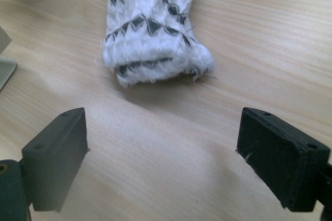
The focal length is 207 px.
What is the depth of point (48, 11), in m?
0.19
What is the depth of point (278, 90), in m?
0.14
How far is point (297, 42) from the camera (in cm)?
15.5
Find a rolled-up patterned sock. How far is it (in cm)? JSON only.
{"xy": [155, 36], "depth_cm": 12.4}
